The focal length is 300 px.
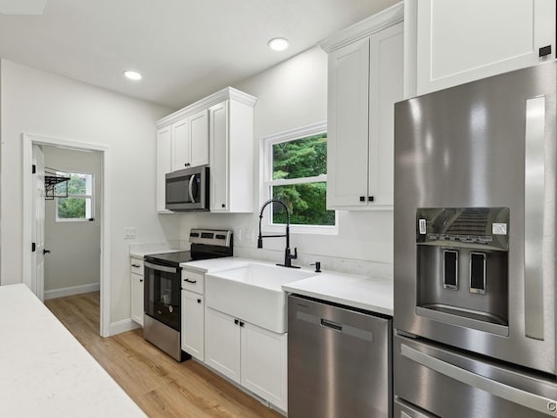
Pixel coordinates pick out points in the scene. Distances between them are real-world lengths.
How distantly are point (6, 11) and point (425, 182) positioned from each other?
8.49ft

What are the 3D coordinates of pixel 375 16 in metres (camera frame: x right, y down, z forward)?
(0.58, -1.15, 1.82)

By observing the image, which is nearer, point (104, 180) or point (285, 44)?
point (285, 44)

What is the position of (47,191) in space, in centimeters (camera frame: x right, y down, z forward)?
(-377, -29, 487)

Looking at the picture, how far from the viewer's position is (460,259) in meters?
1.22

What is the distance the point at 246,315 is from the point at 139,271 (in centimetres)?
190

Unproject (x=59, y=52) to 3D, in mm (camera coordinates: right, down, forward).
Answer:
(-1938, -1383, 2639)

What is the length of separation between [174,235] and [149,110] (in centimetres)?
166

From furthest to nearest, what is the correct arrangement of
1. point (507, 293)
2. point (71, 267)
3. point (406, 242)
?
point (71, 267)
point (406, 242)
point (507, 293)

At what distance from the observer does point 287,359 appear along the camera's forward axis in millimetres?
1872

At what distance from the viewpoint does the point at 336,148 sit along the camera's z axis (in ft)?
6.69

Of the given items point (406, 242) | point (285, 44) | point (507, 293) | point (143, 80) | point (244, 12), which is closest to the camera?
point (507, 293)

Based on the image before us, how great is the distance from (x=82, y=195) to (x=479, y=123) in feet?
19.6

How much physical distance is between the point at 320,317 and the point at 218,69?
8.22 ft

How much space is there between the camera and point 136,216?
3713 millimetres

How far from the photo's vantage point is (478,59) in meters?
1.27

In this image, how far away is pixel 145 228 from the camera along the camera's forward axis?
3800mm

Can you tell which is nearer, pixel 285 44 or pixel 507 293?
pixel 507 293

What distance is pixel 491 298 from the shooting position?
1.14 m

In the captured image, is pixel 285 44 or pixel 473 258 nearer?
pixel 473 258

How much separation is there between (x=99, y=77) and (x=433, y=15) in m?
3.16

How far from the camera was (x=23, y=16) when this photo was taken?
2137 millimetres

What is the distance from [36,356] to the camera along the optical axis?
894mm
